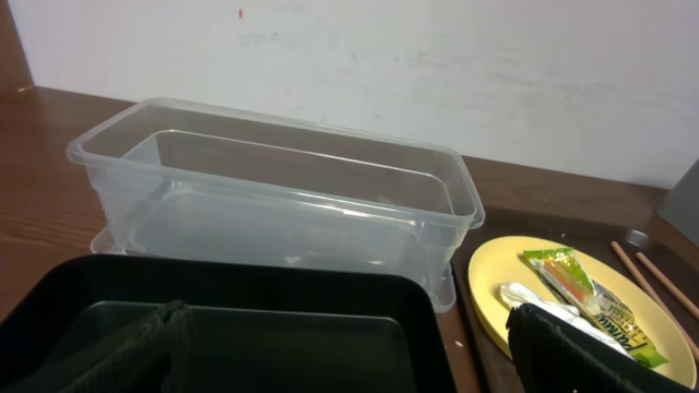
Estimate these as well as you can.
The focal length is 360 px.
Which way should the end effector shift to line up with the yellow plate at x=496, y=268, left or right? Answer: right
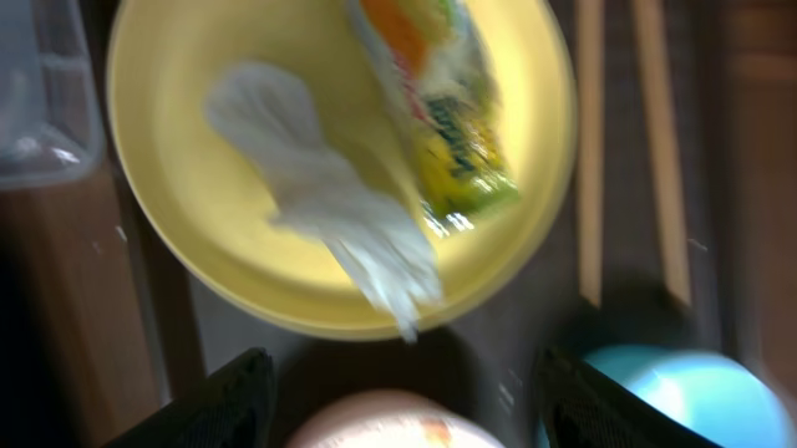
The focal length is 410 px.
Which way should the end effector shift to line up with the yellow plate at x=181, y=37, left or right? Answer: left
